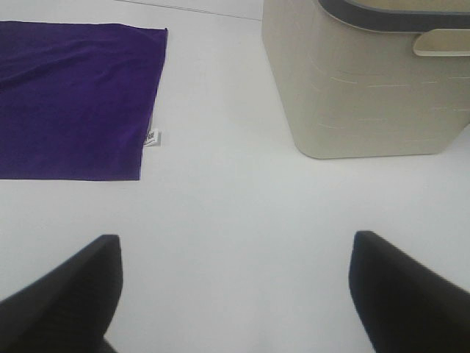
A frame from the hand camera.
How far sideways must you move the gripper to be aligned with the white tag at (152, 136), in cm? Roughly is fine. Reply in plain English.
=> I need to move sideways to line up with the white tag at (152, 136), and the move is 10 cm left.
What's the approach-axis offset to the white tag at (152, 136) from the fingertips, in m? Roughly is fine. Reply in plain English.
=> The forward distance from the fingertips along the tool axis to the white tag at (152, 136) is 0.36 m.
